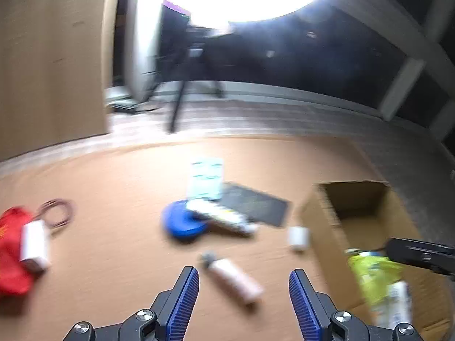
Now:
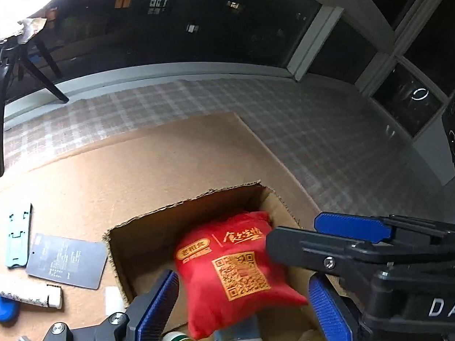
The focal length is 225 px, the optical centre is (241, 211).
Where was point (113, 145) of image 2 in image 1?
[280, 141]
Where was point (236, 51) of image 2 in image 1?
[344, 90]
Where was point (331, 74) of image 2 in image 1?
[410, 118]
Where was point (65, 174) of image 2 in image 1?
[245, 149]
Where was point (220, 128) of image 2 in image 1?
[345, 148]
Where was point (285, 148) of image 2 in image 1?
[385, 171]
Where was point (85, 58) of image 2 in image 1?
[239, 68]
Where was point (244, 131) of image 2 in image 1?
[360, 154]
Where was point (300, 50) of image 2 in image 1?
[390, 95]
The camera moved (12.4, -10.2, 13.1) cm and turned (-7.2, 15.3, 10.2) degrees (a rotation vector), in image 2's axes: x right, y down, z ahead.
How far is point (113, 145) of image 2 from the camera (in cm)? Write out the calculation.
Same point in image 1: (280, 141)
Lens distortion: too large to triangulate
Depth ≈ 29.3 cm
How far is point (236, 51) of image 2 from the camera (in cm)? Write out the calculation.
Same point in image 1: (344, 90)
Lens distortion: too large to triangulate
Depth ≈ 55.7 cm
